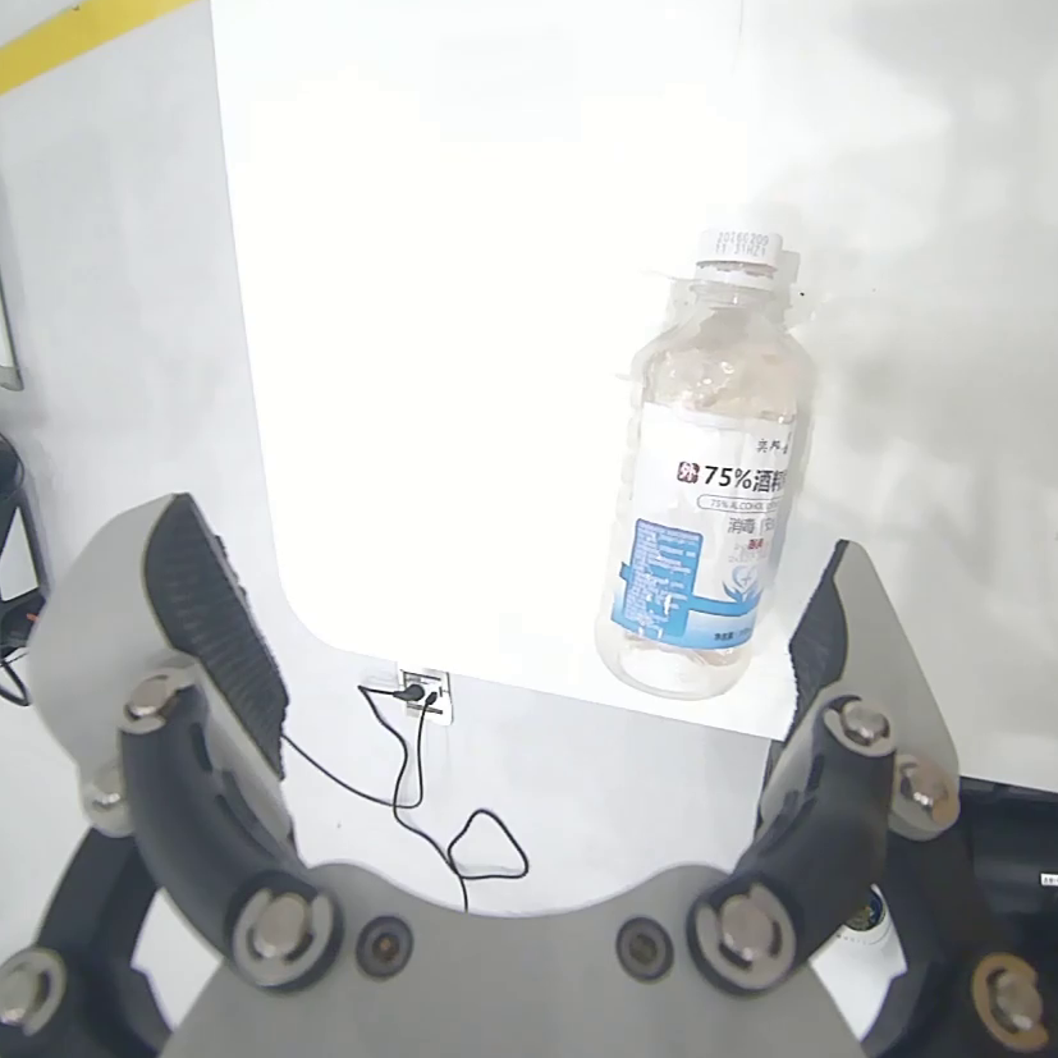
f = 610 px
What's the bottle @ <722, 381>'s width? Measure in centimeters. 5.8
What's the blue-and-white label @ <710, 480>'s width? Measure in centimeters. 5.3
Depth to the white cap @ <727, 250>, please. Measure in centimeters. 21.4
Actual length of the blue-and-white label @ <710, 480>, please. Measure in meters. 0.087
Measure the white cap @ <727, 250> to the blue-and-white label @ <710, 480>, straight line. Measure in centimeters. 8.2
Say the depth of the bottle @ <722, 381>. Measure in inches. 8.4
